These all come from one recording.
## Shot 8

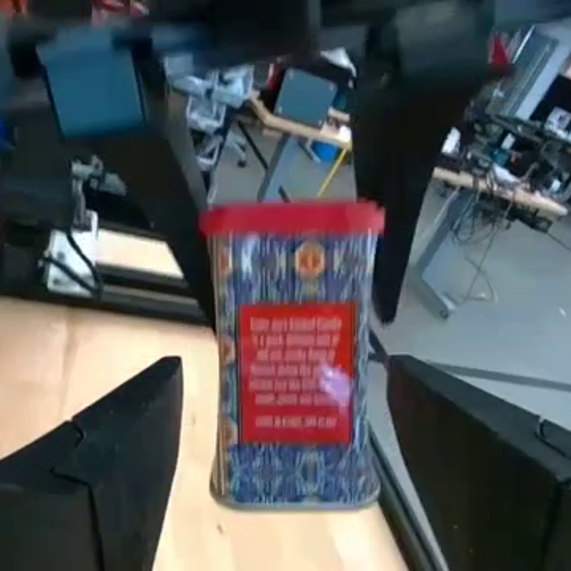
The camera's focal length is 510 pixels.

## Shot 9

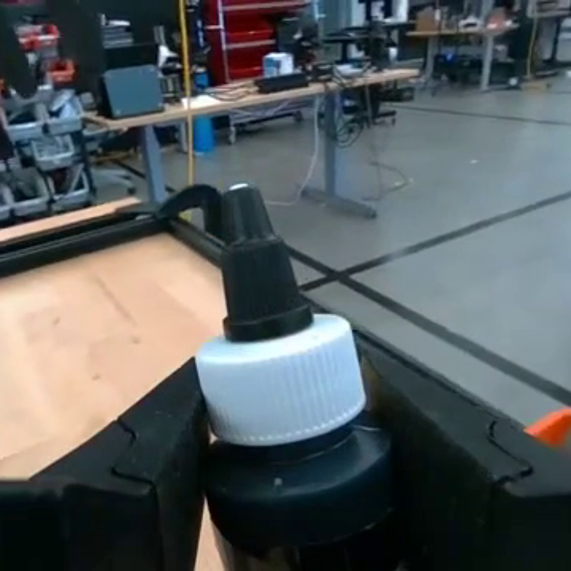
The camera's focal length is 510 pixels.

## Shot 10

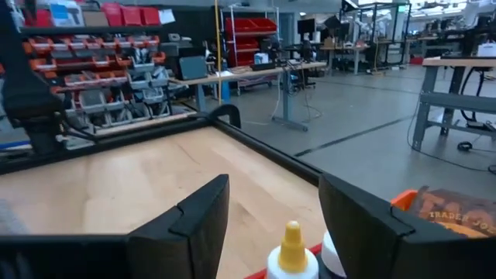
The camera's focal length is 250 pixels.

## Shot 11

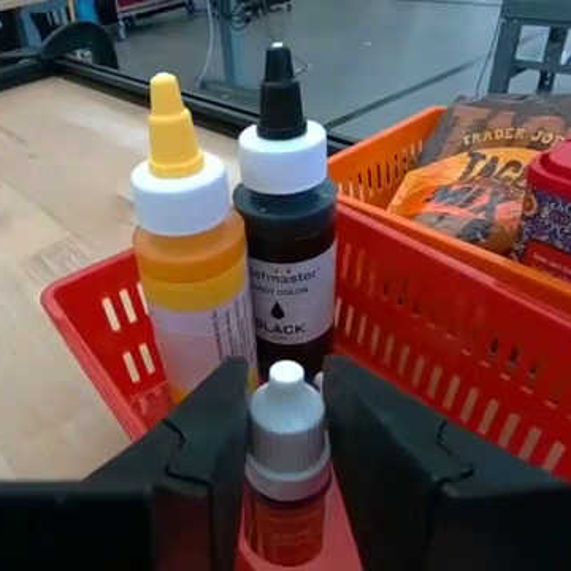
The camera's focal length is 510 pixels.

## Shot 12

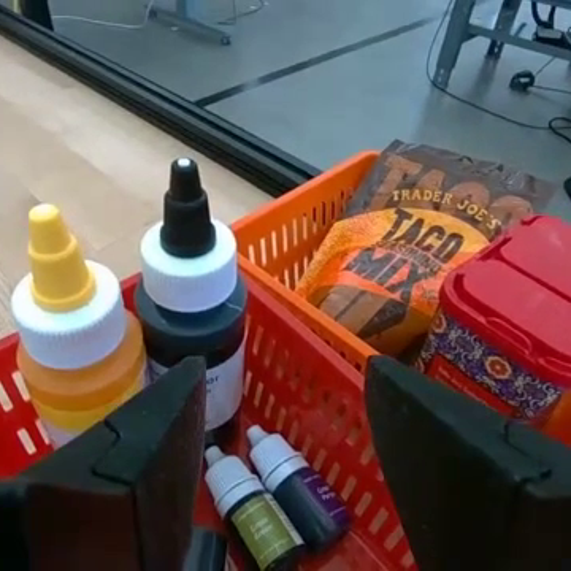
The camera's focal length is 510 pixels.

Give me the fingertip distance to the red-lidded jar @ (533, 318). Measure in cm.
8.2 cm
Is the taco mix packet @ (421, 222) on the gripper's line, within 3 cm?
No
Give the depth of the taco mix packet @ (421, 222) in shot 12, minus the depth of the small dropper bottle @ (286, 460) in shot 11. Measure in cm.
14.4 cm
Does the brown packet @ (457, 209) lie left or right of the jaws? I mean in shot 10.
Right
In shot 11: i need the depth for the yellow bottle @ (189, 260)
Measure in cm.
14.3 cm
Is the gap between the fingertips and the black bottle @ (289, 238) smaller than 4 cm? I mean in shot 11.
No
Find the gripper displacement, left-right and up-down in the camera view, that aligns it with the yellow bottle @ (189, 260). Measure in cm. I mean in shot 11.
2.3 cm to the left; 1.2 cm up
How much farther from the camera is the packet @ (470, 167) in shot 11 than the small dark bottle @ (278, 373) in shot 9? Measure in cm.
16.1 cm
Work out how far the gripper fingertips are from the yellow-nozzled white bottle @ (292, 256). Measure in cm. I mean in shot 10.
4.2 cm
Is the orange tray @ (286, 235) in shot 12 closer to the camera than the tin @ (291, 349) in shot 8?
No
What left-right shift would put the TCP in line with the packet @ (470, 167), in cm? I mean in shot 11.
10.1 cm to the right
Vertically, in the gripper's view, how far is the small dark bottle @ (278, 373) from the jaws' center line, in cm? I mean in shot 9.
1.4 cm up
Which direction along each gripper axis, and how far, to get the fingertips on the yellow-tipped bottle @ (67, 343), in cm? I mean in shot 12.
5.0 cm to the left; 0.0 cm up; 1.4 cm forward
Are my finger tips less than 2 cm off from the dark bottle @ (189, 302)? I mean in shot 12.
No
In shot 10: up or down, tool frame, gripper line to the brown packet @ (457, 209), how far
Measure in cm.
7.8 cm down
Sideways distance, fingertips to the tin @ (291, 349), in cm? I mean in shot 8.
0.4 cm to the right
